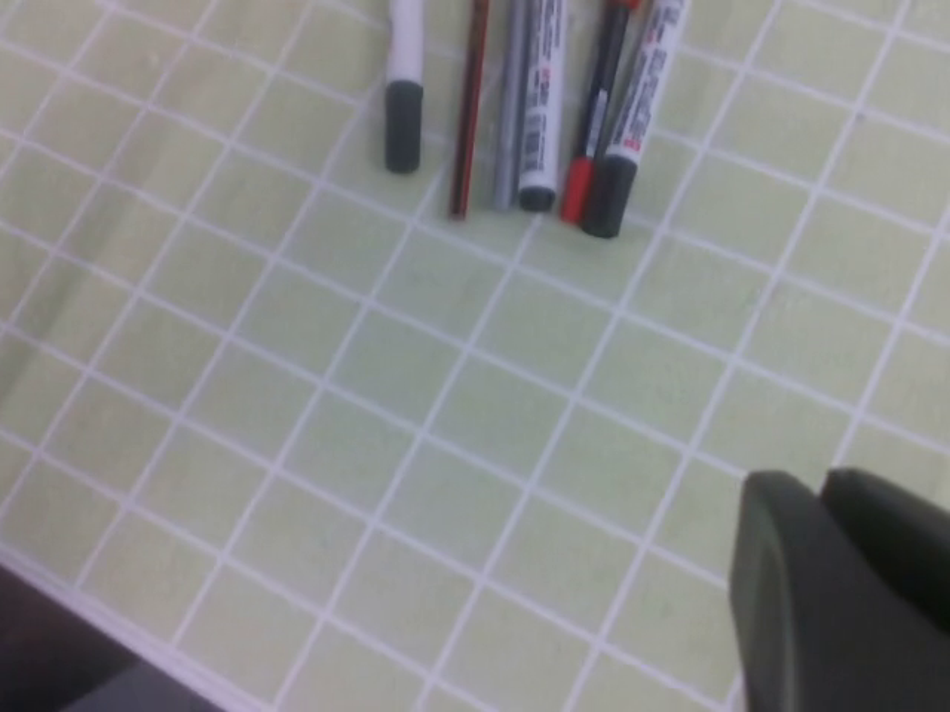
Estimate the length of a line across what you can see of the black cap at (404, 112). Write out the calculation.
Actual size ≈ 3.9 cm
Edges: (404, 80), (404, 172)
Size in the image = 172 - 80 = 92 px
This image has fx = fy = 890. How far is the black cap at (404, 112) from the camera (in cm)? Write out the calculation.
Depth = focal length · actual size / size in the image = 890 · 3.9 / 92 = 37.7 cm
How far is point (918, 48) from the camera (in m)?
0.367
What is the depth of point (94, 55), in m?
0.431
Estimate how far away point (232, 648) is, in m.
0.346
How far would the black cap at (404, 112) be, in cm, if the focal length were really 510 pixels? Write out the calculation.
Depth = focal length · actual size / size in the image = 510 · 3.9 / 92 = 21.6 cm
